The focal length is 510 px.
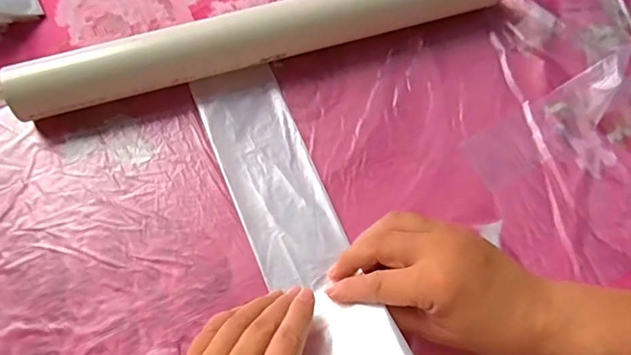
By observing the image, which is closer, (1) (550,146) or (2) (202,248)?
(2) (202,248)

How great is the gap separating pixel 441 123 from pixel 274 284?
0.553 ft

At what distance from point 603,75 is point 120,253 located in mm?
360

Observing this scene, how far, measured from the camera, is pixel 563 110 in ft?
1.261

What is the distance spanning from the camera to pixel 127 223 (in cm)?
34.6

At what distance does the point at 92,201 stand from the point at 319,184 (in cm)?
16.0

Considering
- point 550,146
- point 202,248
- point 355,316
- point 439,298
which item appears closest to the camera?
point 439,298

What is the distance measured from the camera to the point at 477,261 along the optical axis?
0.288 metres

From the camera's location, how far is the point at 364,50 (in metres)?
0.400

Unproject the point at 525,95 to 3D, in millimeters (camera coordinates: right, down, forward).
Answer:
(156, -60, 393)

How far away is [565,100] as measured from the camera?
0.386m

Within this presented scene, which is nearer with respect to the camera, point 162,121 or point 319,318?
point 319,318

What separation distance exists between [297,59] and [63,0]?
7.67 inches

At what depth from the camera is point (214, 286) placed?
0.334 metres

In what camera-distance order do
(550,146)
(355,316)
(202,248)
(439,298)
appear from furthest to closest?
(550,146) → (202,248) → (355,316) → (439,298)

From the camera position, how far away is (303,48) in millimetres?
381

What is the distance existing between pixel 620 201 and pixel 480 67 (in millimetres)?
137

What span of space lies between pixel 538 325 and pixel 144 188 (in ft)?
0.868

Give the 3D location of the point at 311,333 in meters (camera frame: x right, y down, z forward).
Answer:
(-0.003, 0.099, 0.316)

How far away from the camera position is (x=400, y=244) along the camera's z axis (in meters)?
0.300

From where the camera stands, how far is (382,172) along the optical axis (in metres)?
0.367

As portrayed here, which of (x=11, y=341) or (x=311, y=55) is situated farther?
(x=311, y=55)

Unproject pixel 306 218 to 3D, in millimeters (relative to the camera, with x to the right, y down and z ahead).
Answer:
(-7, 29, 352)
